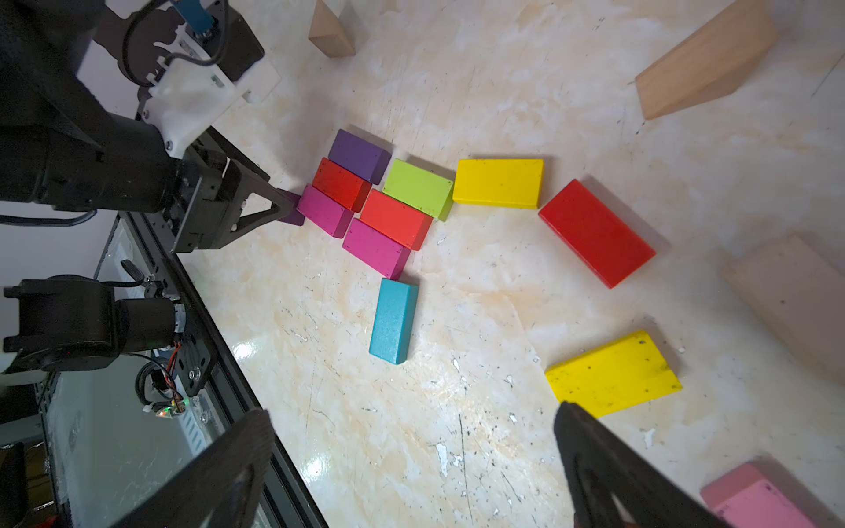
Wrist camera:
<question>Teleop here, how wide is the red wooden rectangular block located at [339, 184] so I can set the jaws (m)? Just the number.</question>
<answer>0.030</answer>
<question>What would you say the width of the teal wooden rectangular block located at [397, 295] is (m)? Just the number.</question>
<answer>0.032</answer>
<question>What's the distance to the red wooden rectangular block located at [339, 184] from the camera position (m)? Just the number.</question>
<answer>0.285</answer>
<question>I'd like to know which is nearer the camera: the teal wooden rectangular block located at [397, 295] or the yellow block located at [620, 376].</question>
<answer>yellow block</answer>
